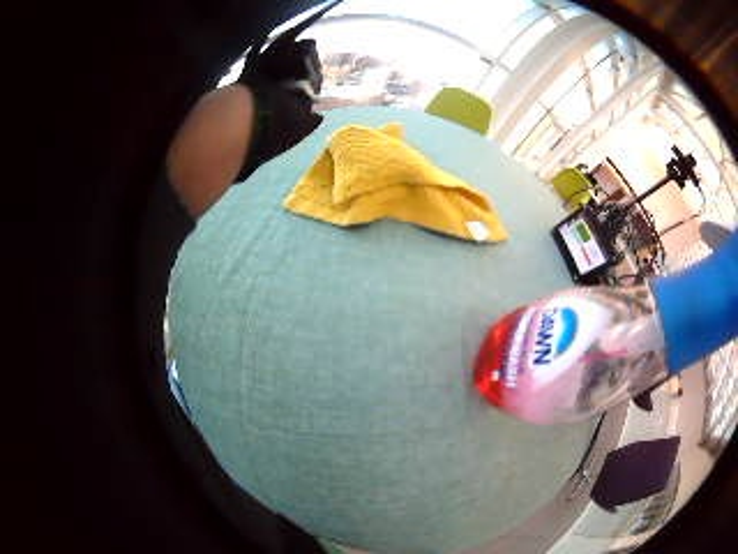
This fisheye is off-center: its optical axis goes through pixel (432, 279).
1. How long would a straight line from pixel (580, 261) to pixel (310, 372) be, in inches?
17.1 in
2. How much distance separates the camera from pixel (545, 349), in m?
0.099 m
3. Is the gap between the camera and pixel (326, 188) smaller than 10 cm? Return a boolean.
false
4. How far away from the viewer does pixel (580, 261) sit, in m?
0.296 m
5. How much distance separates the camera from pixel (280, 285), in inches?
4.8 in
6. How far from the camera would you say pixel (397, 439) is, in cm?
10.7 cm
